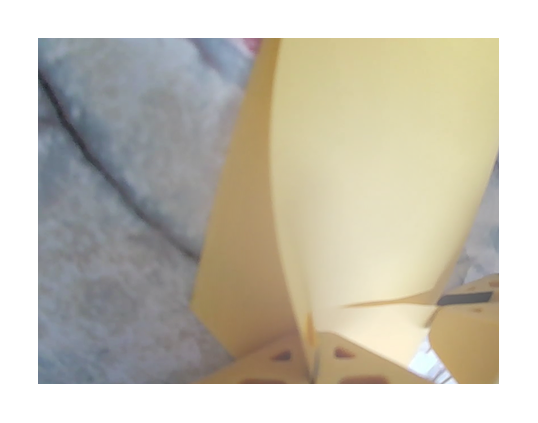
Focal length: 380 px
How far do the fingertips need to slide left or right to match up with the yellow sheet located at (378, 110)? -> 2.2cm to the right
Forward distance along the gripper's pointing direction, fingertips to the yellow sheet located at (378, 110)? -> Around 2.2cm
